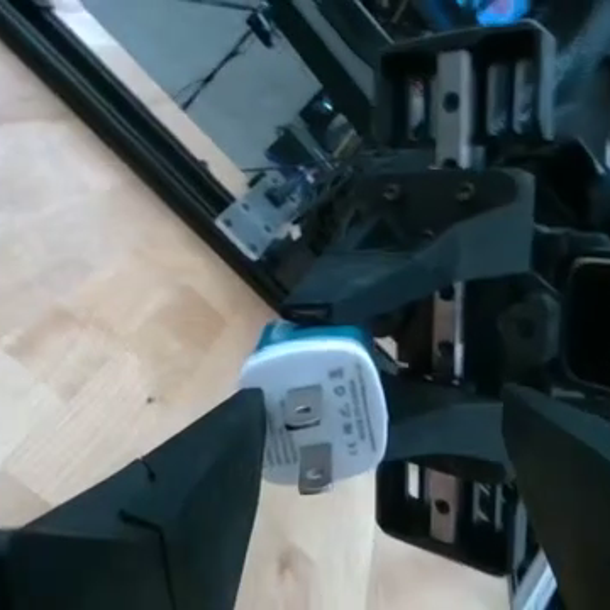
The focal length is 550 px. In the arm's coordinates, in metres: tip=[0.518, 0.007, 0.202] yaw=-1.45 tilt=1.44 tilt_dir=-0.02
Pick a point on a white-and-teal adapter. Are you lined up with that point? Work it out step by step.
White-and-teal adapter: pixel (310, 366)
Going straight down, the gripper lands at: (367, 417)
Offset right in the image ≈ -0.015 m
Offset up in the image ≈ 0.003 m
Image right, in the arm's axes = (cos(yaw), sin(yaw)) = (cos(-1.45), sin(-1.45)) = (0.121, -0.993)
Image up, in the arm's axes = (-sin(yaw), cos(yaw)) = (0.993, 0.121)
Move = offset right * image right + offset up * image up = -0.015 * (0.121, -0.993) + 0.003 * (0.993, 0.121) = (0.001, 0.015) m
New position = tip + move = (0.518, 0.007) + (0.001, 0.015) = (0.519, 0.022) m
Length of the move = sqrt(0.001^2 + 0.015^2) = 0.015 m
Lined up (within 0.02 m)? 0.015 < 0.02, so yes
